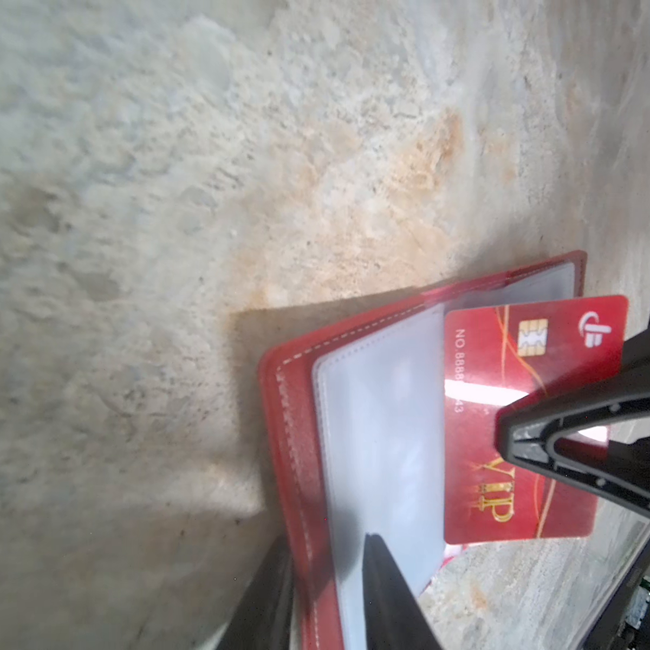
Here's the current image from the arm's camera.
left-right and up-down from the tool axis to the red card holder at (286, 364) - left 0.3 in; up 1.9 in
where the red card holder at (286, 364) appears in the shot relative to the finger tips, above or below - above
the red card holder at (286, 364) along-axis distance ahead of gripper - 0.4 in
